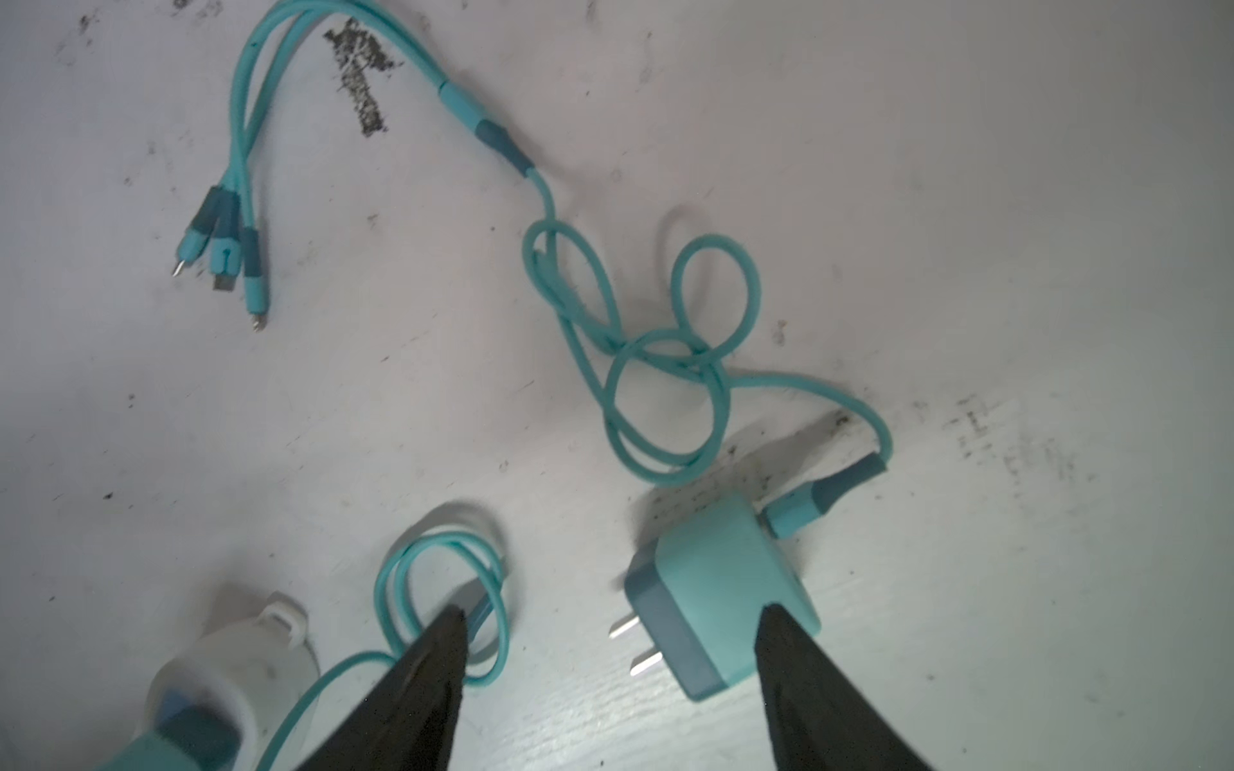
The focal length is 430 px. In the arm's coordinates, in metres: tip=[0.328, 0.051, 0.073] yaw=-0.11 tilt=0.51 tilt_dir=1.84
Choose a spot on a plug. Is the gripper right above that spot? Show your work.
Plug: pixel (704, 579)
Going straight down, the gripper lands at: (646, 528)
Error right in the image ≈ 0.021 m
Error up in the image ≈ -0.005 m
Image right, in the arm's axes = (cos(yaw), sin(yaw)) = (cos(-0.11), sin(-0.11)) = (0.994, -0.110)
Image up, in the arm's axes = (-sin(yaw), cos(yaw)) = (0.110, 0.994)
Move = error right × image right + error up × image up = 0.021 × (0.994, -0.110) + (-0.005) × (0.110, 0.994) = (0.020, -0.007) m
Goal = tip + move = (0.328, 0.051) + (0.020, -0.007) = (0.348, 0.044) m
Distance to move = √(0.020² + (-0.007)²) = 0.021 m
Lined up (within 0.02 m)? 0.021 ≥ 0.02, so no
